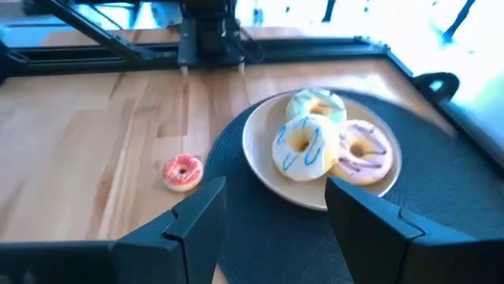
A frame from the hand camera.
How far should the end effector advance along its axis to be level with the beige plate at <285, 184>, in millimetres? The forward distance from the fingertips along the gripper's pointing direction to the beige plate at <285, 184> is 164 millimetres.
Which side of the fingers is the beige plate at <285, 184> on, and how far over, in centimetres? The TCP must translate sideways to align with the beige plate at <285, 184>, by 2.3 centimetres right.
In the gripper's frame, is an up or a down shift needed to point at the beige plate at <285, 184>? In the tool frame, the vertical direction toward the beige plate at <285, 184> is down.
